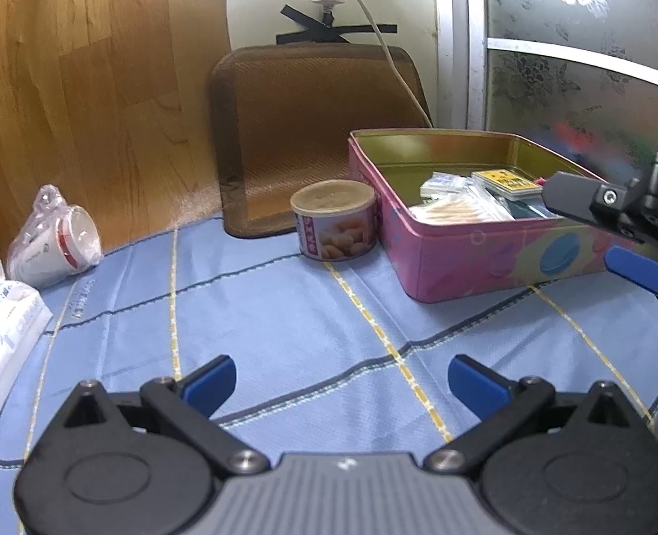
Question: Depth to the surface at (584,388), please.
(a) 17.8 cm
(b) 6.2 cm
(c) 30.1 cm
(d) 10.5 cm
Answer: (a) 17.8 cm

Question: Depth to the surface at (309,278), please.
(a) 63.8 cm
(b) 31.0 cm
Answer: (b) 31.0 cm

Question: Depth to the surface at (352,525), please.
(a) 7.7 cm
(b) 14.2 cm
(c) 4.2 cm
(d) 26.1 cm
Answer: (c) 4.2 cm

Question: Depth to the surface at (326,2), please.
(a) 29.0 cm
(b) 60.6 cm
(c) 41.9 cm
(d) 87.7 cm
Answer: (c) 41.9 cm

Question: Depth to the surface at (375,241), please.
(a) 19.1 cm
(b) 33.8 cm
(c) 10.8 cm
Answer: (b) 33.8 cm

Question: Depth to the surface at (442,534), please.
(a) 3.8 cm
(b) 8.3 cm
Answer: (a) 3.8 cm

